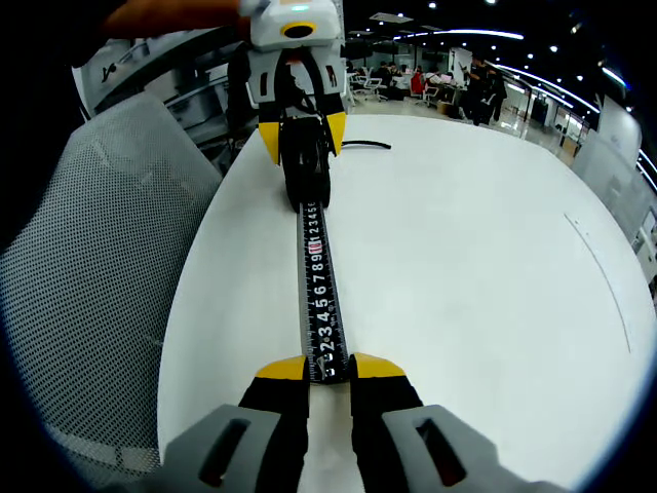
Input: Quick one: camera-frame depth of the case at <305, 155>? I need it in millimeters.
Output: 185 mm.
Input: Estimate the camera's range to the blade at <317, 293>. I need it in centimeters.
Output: 14.3 cm.
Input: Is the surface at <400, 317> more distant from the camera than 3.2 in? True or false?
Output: True.
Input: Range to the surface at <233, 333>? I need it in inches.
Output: 5.5 in.
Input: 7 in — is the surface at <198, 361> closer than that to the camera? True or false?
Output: True.
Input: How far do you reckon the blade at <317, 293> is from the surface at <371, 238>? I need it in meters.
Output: 0.077 m.
